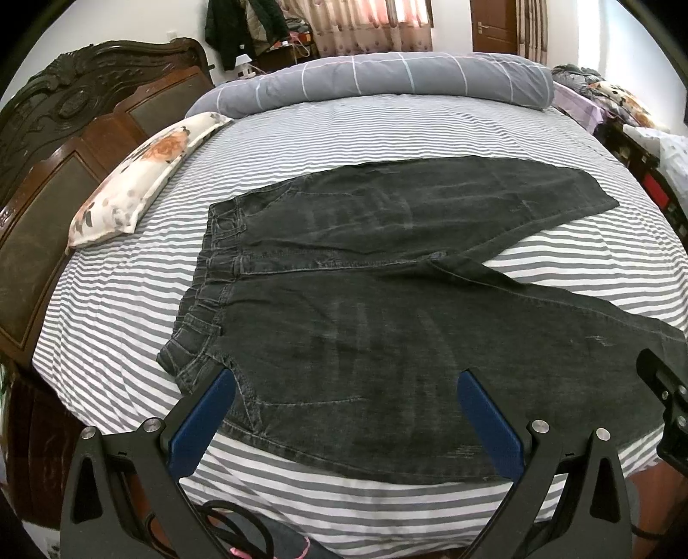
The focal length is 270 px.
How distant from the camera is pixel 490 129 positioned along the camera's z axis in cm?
50.2

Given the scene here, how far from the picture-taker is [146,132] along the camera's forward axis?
0.775m

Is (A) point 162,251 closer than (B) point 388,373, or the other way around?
(B) point 388,373

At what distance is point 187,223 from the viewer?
0.423 meters

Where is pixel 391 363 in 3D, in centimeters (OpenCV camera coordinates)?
(4.4, 6.8, 23.8)

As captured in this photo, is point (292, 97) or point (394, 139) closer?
point (394, 139)

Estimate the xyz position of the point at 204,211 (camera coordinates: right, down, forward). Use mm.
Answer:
(-265, -149, 433)

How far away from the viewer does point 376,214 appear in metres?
0.351

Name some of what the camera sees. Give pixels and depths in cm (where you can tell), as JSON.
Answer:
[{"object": "floral pillow", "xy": [142, 176], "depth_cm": 46.3}, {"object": "carved wooden headboard", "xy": [65, 142]}, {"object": "black cable", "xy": [241, 529]}]

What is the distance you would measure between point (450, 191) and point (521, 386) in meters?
0.294

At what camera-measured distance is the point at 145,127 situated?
2.511ft

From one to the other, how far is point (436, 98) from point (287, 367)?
916 mm

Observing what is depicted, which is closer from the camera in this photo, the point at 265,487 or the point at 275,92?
the point at 265,487

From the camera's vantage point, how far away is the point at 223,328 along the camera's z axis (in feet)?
0.910

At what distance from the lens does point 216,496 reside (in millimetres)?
183

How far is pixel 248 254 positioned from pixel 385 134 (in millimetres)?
408

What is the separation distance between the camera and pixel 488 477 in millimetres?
168

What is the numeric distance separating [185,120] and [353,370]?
0.958m
